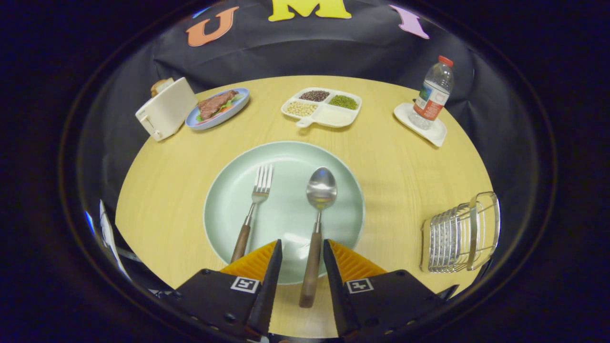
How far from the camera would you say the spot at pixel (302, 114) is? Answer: About 29.0 cm.
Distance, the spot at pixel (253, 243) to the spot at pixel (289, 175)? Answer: About 11.8 cm.
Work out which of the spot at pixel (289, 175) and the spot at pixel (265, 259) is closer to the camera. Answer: The spot at pixel (265, 259).
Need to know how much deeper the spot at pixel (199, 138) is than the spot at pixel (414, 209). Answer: About 10.5 cm.
